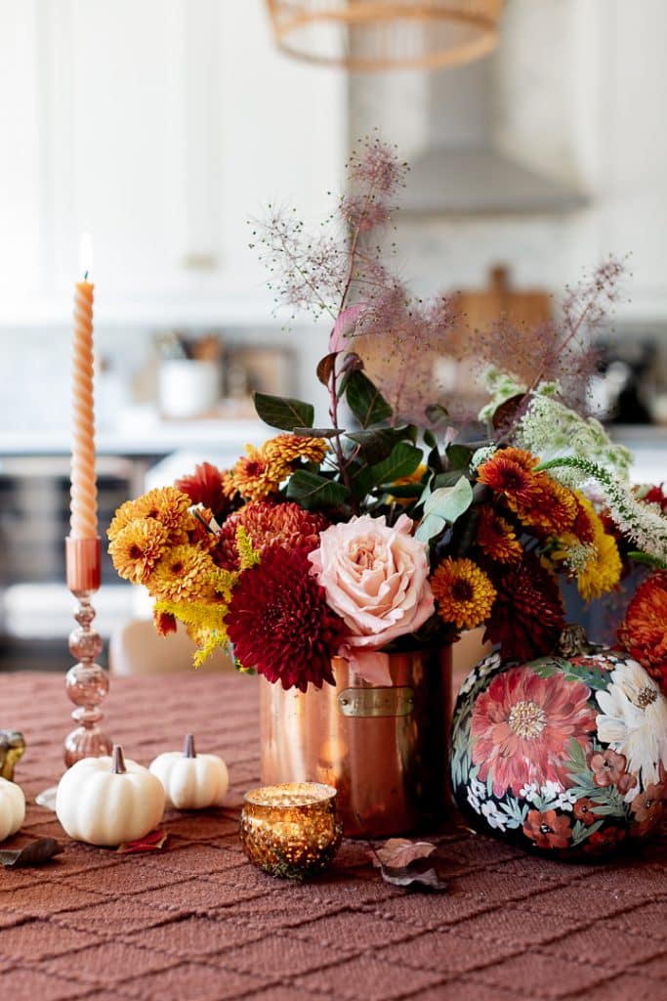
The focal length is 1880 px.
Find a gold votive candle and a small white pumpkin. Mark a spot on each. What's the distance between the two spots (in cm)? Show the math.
Gold votive candle: pixel (291, 828), depth ~ 137.0 cm
Small white pumpkin: pixel (109, 800), depth ~ 144.6 cm
Offset in the image plane ~ 14.2 cm
Depth offset = 144.6 - 137.0 = 7.6 cm
Total distance = sqrt(offset in the image plane**2 + depth offset**2) = sqrt(14.2**2 + 7.6**2) = 16.1 cm
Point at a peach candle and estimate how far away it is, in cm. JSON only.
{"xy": [82, 411], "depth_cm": 157.4}
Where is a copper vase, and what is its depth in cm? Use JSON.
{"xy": [366, 741], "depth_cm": 145.9}
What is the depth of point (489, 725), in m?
1.437
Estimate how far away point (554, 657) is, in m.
1.444
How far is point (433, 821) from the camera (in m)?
1.496
